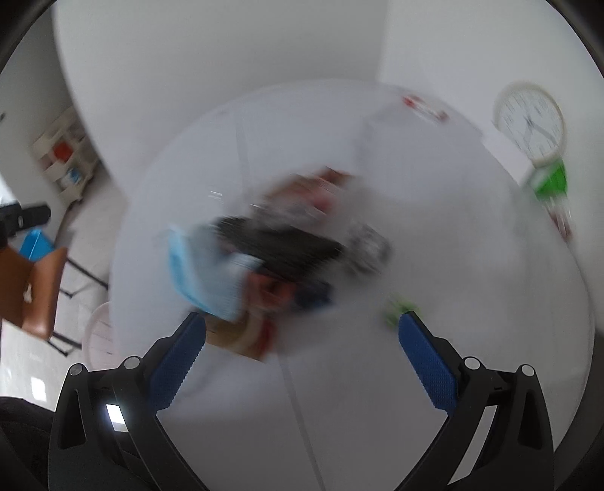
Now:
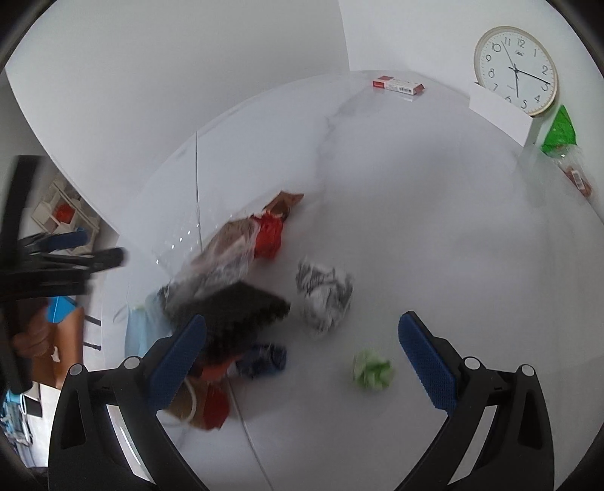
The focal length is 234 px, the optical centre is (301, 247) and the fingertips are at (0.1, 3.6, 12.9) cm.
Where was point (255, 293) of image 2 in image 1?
[313, 237]
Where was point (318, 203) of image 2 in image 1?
[356, 185]
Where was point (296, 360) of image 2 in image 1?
[340, 297]
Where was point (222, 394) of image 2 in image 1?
[271, 323]
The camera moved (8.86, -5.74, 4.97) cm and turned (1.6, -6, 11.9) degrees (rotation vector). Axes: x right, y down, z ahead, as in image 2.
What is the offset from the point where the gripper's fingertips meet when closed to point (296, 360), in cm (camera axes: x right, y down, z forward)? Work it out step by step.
Same point in image 1: (340, 297)
Lens distortion: small
With the camera's turn undone = (340, 297) rotated by (-1.6, 6, -11.9) degrees = (376, 293)
Disparity in x = 376 - 296 = 80 px
Pixels from centre = 376 - 301 = 75 px
Depth = (focal length * move right - pixels from centre * move ahead) / disparity = (234 * 8.86 - 75 * 4.97) / 80 = (2073.24 - 372.75) / 80 = 1700.49 / 80 = 21.3 cm
Right of the camera ≈ -0.4 cm
Down from the camera ≈ 11.3 cm
Offset = (right, down, depth) - fingertips = (-0.4, 11.3, 21.3) - (0.1, 3.6, 12.9) = (-0.5, 7.7, 8.4) cm
Between the fingers? no
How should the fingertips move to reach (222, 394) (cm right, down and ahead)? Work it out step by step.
Same point in image 1: (271, 323)
Lens distortion: too large to triangulate
Estimated depth ≈ 18.4 cm
Right of the camera ≈ -7.7 cm
Down from the camera ≈ 14.2 cm
Offset = (right, down, depth) - fingertips = (-7.7, 14.2, 18.4) - (0.1, 3.6, 12.9) = (-7.8, 10.6, 5.5) cm
Between the fingers? no
